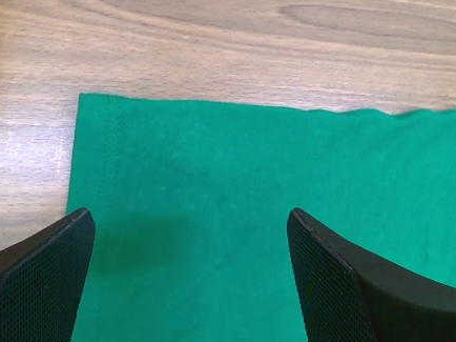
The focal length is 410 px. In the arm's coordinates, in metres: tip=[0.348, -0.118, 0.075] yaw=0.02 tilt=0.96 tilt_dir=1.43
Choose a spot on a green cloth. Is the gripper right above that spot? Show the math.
Green cloth: at (189, 326)
Where the gripper would land: (166, 211)
Offset right in the image ≈ 0.013 m
Offset up in the image ≈ -0.057 m
Image right, in the arm's axes = (cos(yaw), sin(yaw)) = (cos(0.02), sin(0.02)) = (1.000, 0.020)
Image up, in the arm's axes = (-sin(yaw), cos(yaw)) = (-0.020, 1.000)
Move = offset right × image right + offset up × image up = 0.013 × (1.000, 0.020) + (-0.057) × (-0.020, 1.000) = (0.014, -0.057) m
Target = tip + move = (0.348, -0.118) + (0.014, -0.057) = (0.362, -0.175) m
Length of the move = √(0.014² + (-0.057)²) = 0.059 m
Lined up (within 0.02 m)? 0.059 ≥ 0.02, so no
